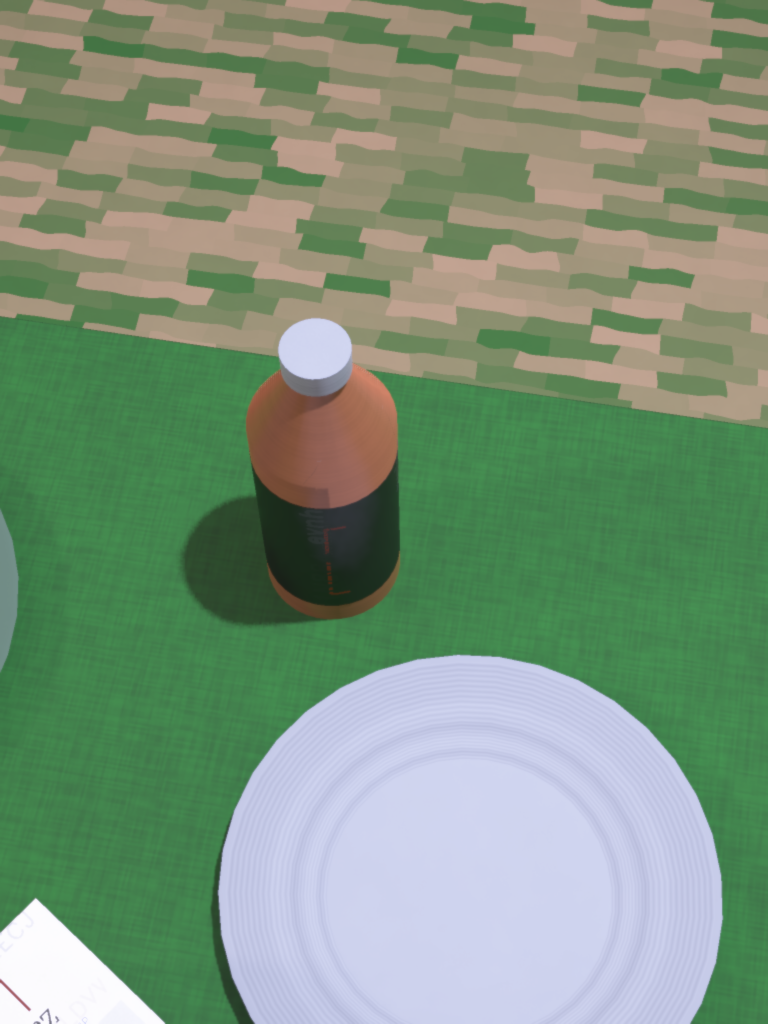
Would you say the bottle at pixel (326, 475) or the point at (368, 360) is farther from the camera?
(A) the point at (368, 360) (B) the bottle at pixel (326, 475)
A
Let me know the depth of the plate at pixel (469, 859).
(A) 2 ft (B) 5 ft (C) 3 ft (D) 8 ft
C
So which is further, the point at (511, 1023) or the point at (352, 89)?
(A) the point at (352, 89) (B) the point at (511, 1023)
A
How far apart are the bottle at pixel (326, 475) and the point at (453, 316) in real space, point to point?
4 ft.
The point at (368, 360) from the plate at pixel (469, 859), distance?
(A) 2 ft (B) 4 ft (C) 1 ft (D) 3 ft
B
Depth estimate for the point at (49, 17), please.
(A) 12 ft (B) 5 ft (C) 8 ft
C
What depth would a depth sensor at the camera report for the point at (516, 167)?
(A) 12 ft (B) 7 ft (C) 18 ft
B
